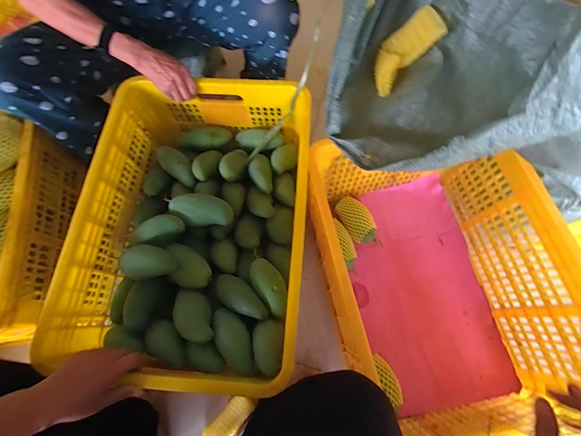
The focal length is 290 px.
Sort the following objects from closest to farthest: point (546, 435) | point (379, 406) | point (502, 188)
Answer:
point (546, 435) → point (379, 406) → point (502, 188)

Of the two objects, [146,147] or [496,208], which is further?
[146,147]

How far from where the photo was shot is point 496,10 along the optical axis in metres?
0.345

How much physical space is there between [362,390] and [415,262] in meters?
0.463

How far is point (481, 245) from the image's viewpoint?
707 millimetres

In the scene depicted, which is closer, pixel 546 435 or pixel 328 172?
pixel 546 435

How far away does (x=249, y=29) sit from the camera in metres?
0.604

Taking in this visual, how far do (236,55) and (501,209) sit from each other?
980mm

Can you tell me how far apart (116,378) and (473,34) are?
0.677m

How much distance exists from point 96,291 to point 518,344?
3.056 ft

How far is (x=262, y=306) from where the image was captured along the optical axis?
1.729 feet

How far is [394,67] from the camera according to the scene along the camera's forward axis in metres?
0.381

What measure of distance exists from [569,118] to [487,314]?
2.028 ft

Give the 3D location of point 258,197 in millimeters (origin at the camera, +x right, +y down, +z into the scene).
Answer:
(-73, -47, 646)

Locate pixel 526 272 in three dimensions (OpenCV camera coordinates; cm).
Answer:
(49.2, 11.4, 59.6)

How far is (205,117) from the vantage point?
722 millimetres

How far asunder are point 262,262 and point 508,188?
0.529 m

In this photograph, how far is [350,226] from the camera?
76.6 centimetres

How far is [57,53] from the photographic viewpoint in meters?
0.562

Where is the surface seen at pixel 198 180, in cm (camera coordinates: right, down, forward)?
(-21.7, -8.8, 67.4)

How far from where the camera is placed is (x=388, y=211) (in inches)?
33.51

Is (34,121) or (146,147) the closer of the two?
(34,121)

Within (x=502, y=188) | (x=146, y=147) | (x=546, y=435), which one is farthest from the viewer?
(x=146, y=147)
